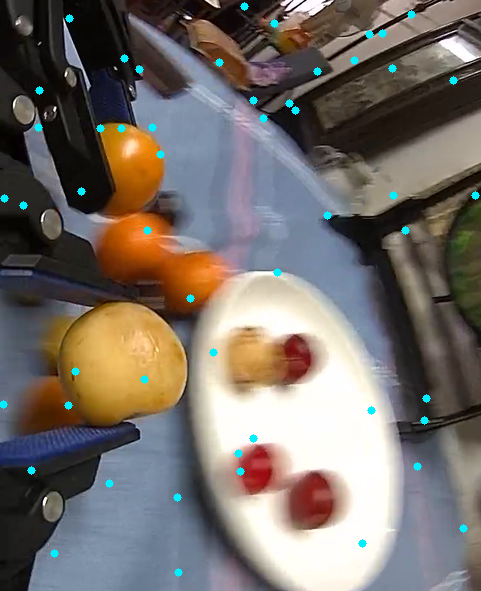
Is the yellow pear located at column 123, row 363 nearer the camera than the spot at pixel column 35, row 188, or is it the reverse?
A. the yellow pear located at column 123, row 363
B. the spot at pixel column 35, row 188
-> B. the spot at pixel column 35, row 188
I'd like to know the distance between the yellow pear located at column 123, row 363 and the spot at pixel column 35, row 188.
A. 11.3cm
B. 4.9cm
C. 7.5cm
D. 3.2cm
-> B. 4.9cm
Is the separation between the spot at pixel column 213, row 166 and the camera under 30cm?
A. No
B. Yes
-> A. No
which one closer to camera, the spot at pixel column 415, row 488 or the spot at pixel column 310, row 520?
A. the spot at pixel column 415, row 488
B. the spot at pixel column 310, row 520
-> B. the spot at pixel column 310, row 520
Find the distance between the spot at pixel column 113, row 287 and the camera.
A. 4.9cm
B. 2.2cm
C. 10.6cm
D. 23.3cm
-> C. 10.6cm
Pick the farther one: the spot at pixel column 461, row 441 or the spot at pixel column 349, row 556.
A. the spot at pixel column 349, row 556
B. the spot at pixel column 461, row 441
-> B. the spot at pixel column 461, row 441
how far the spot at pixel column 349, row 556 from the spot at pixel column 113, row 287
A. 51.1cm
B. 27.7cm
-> B. 27.7cm
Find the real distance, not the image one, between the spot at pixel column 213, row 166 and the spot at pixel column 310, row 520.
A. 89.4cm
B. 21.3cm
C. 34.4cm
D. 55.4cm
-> C. 34.4cm
